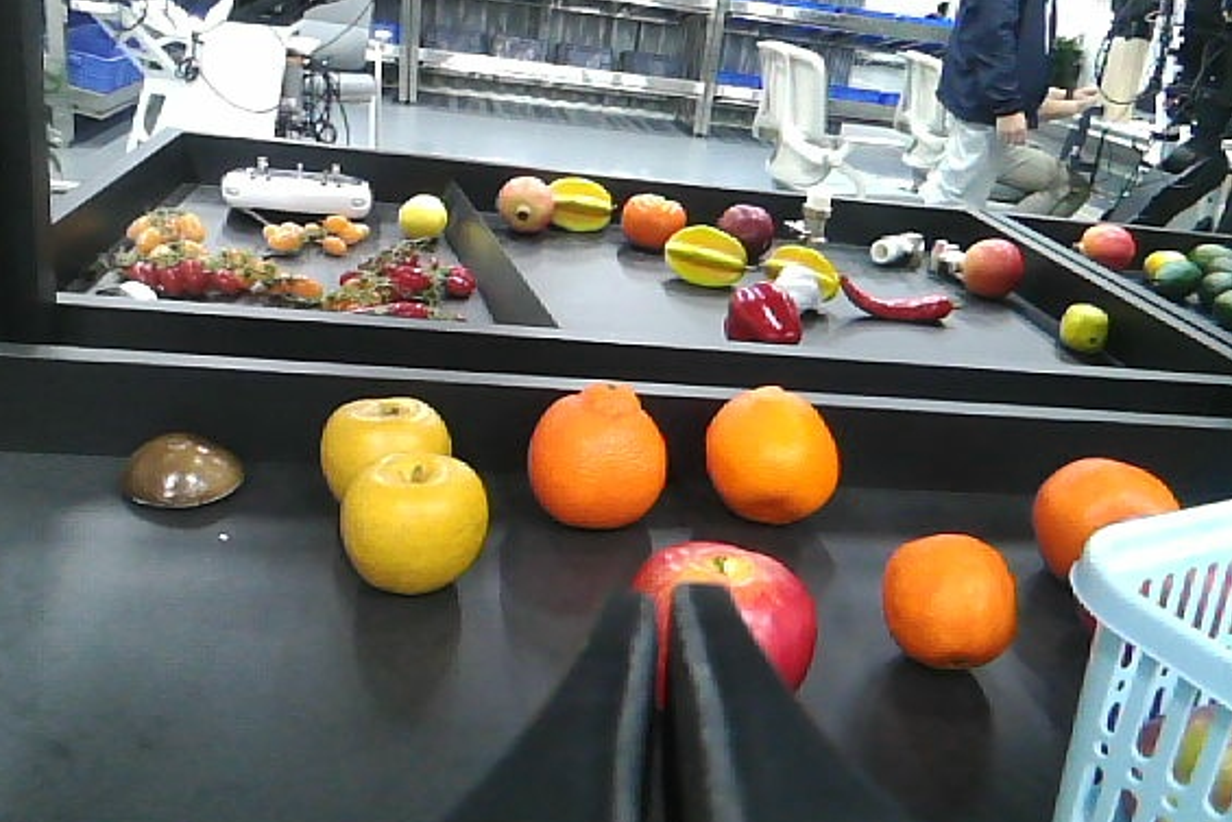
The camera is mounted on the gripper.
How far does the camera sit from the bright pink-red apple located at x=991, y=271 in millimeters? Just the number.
1420
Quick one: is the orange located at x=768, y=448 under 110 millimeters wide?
Yes.
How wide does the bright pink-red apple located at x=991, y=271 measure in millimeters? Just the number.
77
